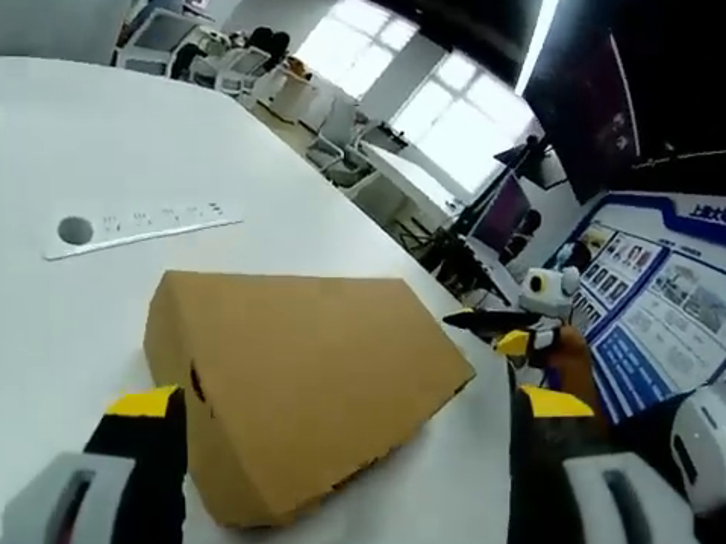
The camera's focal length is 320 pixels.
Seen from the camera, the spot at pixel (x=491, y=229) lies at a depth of 0.915 meters.
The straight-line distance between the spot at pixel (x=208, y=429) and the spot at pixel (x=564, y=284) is 0.452 meters.
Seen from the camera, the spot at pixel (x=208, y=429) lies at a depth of 0.133 meters.
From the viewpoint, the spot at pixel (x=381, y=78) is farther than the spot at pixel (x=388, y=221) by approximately 1.014 meters.
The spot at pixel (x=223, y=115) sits 0.696 meters from the camera.
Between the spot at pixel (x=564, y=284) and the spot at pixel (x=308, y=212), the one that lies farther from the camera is the spot at pixel (x=308, y=212).
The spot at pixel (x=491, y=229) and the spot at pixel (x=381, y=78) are 4.299 meters apart.
